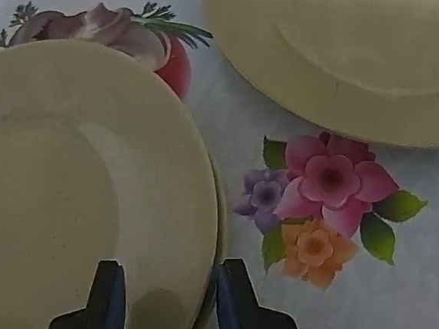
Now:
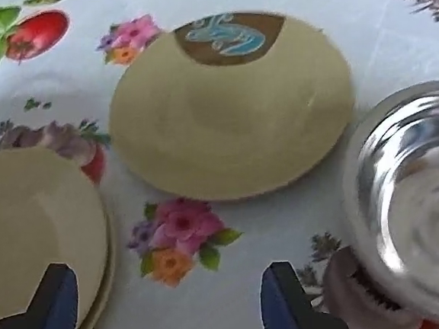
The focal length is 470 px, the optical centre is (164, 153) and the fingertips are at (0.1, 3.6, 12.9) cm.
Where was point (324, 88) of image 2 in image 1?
out of view
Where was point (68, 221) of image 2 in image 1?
[136, 165]
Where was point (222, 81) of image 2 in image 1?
out of view
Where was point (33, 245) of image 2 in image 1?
[76, 203]
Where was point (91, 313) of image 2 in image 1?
out of view
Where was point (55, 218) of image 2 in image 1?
[109, 158]
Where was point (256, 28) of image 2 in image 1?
out of view
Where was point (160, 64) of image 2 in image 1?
out of view
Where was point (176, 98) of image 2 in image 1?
out of view
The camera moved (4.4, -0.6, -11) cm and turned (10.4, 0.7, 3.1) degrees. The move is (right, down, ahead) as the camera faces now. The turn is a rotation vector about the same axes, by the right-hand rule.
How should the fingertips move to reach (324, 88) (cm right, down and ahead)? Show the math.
Same point in image 1: out of view, so can't triangulate
Depth by eye: about 26.5 cm
Right of the camera: about 9.5 cm
Down from the camera: about -3.9 cm
Offset = (right, down, depth) - fingertips = (9.5, -3.9, 26.5) - (0.1, 3.6, 12.9) = (9.4, -7.5, 13.6) cm
Would the fingertips close on that exact spot? no
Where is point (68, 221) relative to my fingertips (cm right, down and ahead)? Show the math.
Same point in image 1: (136, 165)
Lens distortion: small
Corrected for the turn = (136, 165) rotated by (-10.4, -0.7, -3.1) degrees = (133, 253)
Disparity in x = 133 - 68 = 65 px
Pixels from centre = 133 - 164 = -31 px
Depth = (focal length * move right - pixels from centre * move ahead) / disparity = (470 * 4.4 - (-31) * (-11)) / 65 = (2068 - 341) / 65 = 1727 / 65 = 26.6 cm
Right of the camera: about -5.5 cm
Down from the camera: about 4.0 cm
Offset = (right, down, depth) - fingertips = (-5.5, 4.0, 26.6) - (0.1, 3.6, 12.9) = (-5.6, 0.4, 13.7) cm
Would the fingertips close on that exact spot? no
